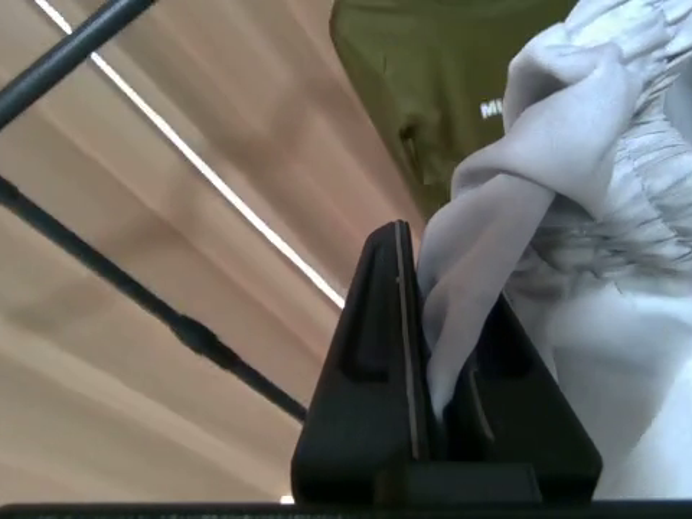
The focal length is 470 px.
> If I'm looking through this camera, how far away is the spot at pixel <156, 26> in meters?
0.614
> From this vantage point, how far off is the spot at pixel <232, 251> in meters?
0.805
> I want to know how far the spot at pixel <97, 346> is from the camera. [meters]
0.822
> What's the distance from my viewpoint to the spot at pixel <62, 333> in meters?
0.790
> Say how far the spot at pixel <97, 346> is from the spot at pixel <238, 201>. [meters]
0.352
> Could you estimate how far the spot at pixel <238, 201> is from the camera in meters?
0.765
> what depth is the spot at pixel <20, 278> at
[meters]
0.727
> From where this photo was taken, how far away is the spot at pixel <84, 342> in meters?
0.810
